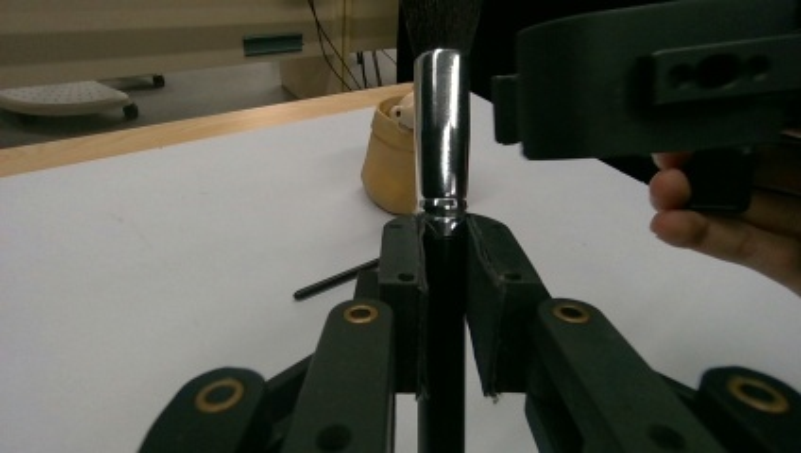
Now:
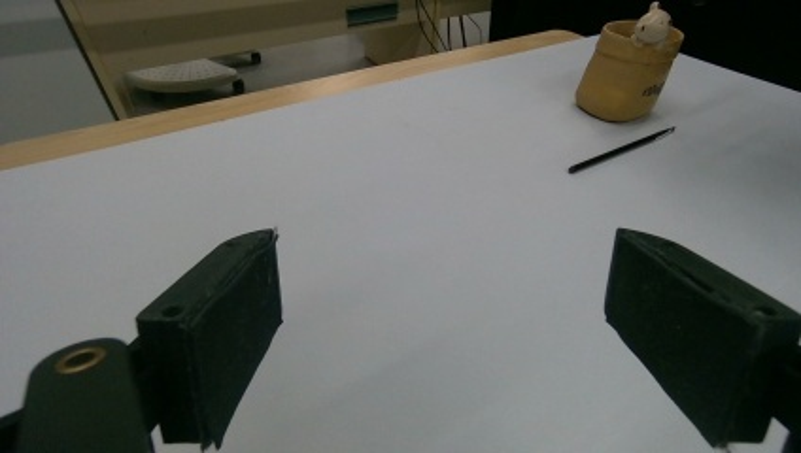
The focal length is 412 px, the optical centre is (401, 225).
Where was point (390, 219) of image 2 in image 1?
out of view
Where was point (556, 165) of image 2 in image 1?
[286, 283]
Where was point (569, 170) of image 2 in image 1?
[295, 295]
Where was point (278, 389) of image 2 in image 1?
out of view
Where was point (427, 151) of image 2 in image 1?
[121, 262]
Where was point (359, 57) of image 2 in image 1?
[276, 86]
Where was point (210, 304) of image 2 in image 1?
on the gripper
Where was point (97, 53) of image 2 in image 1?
out of view
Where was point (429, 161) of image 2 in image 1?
[112, 278]
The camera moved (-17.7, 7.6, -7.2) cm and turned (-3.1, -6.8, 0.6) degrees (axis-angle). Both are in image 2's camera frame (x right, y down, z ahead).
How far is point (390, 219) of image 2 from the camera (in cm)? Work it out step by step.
Match in image 1: out of view, so can't triangulate
Estimated depth ≈ 29.7 cm
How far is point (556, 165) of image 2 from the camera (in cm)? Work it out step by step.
Match in image 1: (286, 283)
Lens distortion: small
Corrected for the turn = (286, 283) rotated by (3.1, 6.8, -0.6) degrees = (338, 260)
Disparity in x = 338 − 556 = -218 px
Pixels from centre = 338 − 401 = -63 px
Depth = (focal length × move right − pixels from centre × move ahead) / disparity = (412 × (-17.7) − (-63) × (-7.2)) / (-218) = (-7292.4 − 453.6) / (-218) = -7746 / (-218) = 35.5 cm
